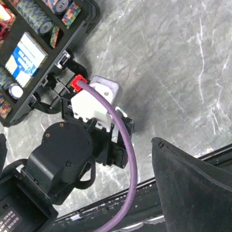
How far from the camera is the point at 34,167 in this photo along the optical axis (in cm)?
25.1

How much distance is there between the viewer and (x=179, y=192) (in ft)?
0.351

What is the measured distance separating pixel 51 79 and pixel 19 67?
7.0 centimetres

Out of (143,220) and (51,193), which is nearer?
(51,193)

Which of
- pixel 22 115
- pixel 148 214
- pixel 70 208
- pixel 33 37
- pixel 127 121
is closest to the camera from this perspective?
pixel 127 121

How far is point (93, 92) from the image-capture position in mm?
301

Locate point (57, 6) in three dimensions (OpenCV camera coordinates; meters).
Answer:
(-0.103, -0.193, 0.424)

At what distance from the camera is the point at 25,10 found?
17.07 inches

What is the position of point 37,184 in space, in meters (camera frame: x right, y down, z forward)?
(-0.085, 0.074, 0.264)

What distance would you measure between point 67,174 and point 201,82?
0.268m

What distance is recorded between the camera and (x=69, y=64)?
18.02 inches

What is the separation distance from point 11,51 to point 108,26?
0.206 metres

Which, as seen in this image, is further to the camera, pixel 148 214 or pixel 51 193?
pixel 148 214

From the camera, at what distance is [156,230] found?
19.84 inches

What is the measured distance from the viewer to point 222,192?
0.076 metres

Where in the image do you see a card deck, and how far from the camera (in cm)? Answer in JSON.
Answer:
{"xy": [26, 59], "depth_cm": 46.7}

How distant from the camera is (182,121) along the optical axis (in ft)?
1.452

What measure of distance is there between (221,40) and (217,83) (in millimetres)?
65
